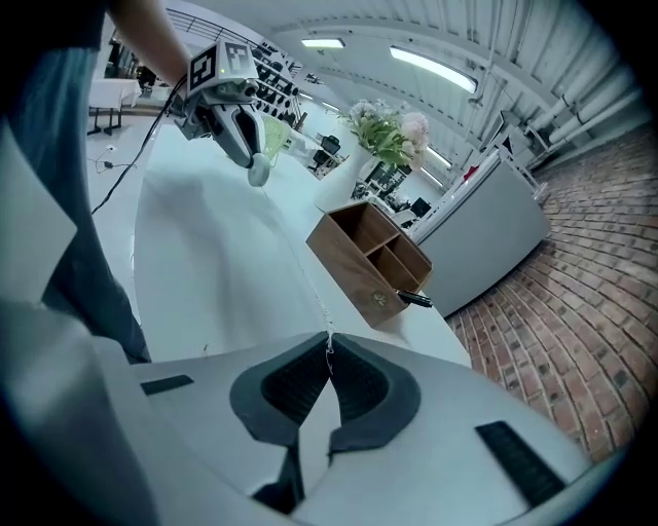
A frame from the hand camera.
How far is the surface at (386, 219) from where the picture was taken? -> 0.301 m
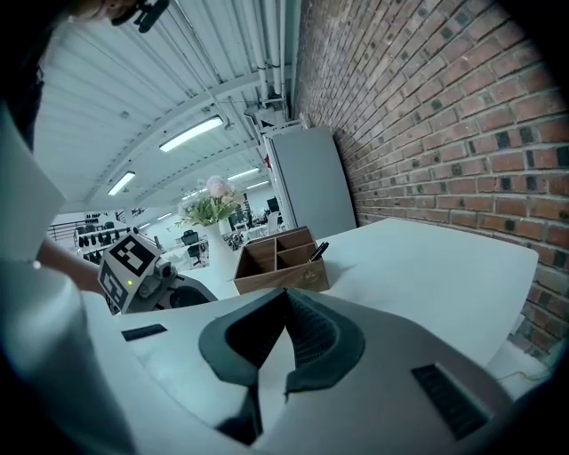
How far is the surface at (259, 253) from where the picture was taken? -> 0.365 m
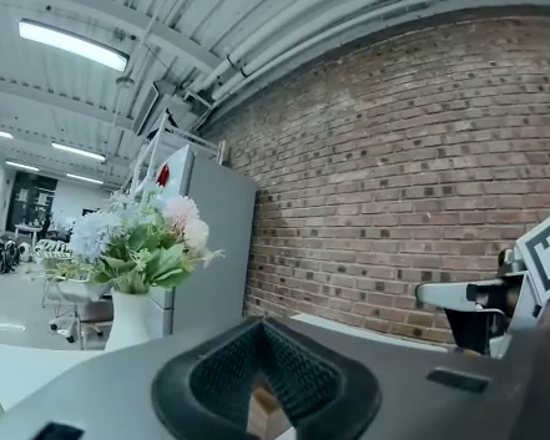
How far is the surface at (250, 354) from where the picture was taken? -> 0.091 m
